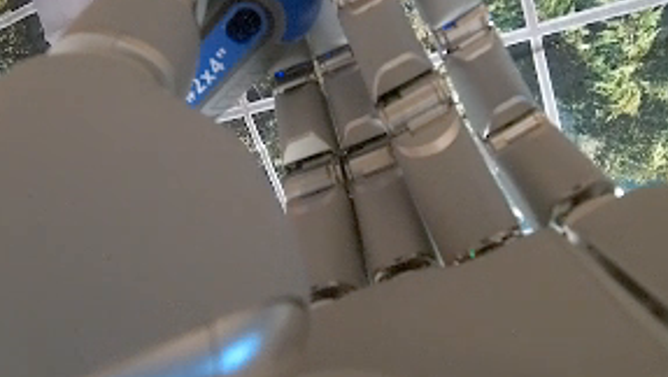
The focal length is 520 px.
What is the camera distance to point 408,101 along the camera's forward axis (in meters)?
0.109

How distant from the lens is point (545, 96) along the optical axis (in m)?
0.485

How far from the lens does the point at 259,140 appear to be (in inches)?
25.08

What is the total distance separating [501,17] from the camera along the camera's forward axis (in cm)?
46.8

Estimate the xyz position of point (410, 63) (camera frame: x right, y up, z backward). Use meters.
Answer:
(0.017, 0.025, -0.110)

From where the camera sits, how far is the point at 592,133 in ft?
1.594

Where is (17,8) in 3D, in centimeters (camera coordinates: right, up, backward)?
(-43.8, 23.1, -69.8)

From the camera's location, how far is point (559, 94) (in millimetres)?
480

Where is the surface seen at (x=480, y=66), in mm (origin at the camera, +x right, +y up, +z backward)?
(36, 28, -124)

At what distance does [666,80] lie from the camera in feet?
1.448

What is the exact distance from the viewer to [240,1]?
0.117 meters

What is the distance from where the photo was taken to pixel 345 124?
0.422 feet
